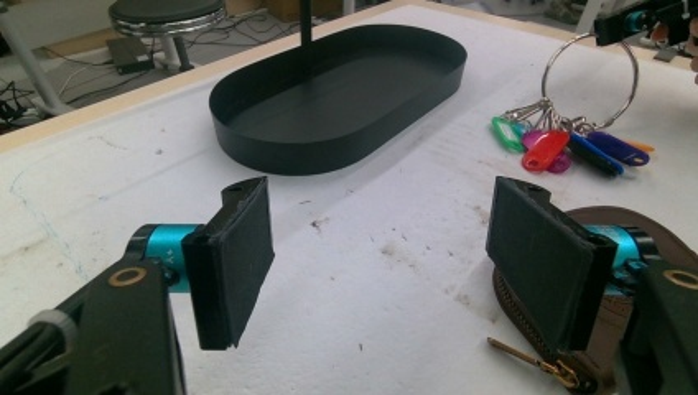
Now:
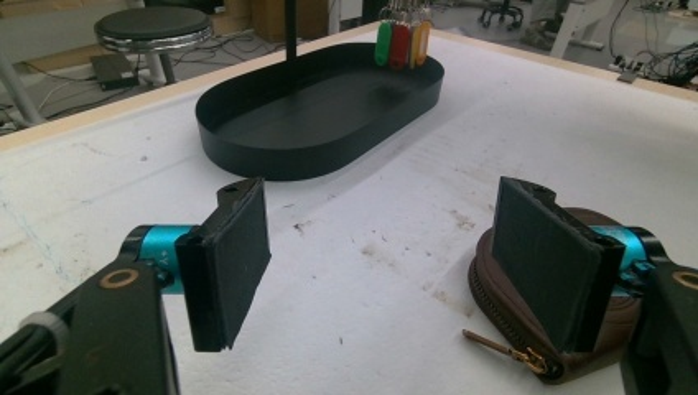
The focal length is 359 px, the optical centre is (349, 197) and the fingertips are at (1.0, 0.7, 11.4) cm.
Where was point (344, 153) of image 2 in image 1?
[362, 145]
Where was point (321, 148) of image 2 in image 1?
[337, 141]
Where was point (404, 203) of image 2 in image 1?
[424, 198]
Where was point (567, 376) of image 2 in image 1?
[601, 391]
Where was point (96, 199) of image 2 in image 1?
[112, 196]
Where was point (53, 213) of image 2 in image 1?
[72, 210]
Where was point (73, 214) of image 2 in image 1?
[90, 211]
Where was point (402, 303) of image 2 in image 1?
[423, 307]
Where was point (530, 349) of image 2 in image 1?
[561, 362]
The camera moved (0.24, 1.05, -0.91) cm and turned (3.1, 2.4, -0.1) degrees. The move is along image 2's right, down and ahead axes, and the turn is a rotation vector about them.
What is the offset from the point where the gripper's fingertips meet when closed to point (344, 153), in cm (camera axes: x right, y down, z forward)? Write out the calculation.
In image 1: (362, 145)
Lens distortion: small, but the shift is too small to rely on once the turn is undone
Depth by eye ≈ 29.3 cm
Right of the camera = (x − centre x) × depth ÷ focal length = (344 − 349) × 29.3 ÷ 359 = -0.4 cm
Down from the camera = (y − centre y) × depth ÷ focal length = (153 − 197) × 29.3 ÷ 359 = -3.6 cm
Offset = (right, down, depth) − fingertips = (-0.4, -3.6, 29.3) − (1.0, 0.7, 11.4) = (-1.4, -4.3, 17.9) cm
Between the fingers? no
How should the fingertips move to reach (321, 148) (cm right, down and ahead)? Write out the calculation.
In image 1: (337, 141)
Lens distortion: small, but the shift is too small to rely on once the turn is undone
Depth by eye ≈ 27.5 cm
Right of the camera = (x − centre x) × depth ÷ focal length = (321 − 349) × 27.5 ÷ 359 = -2.1 cm
Down from the camera = (y − centre y) × depth ÷ focal length = (148 − 197) × 27.5 ÷ 359 = -3.8 cm
Offset = (right, down, depth) − fingertips = (-2.1, -3.8, 27.5) − (1.0, 0.7, 11.4) = (-3.1, -4.5, 16.1) cm
Between the fingers? no
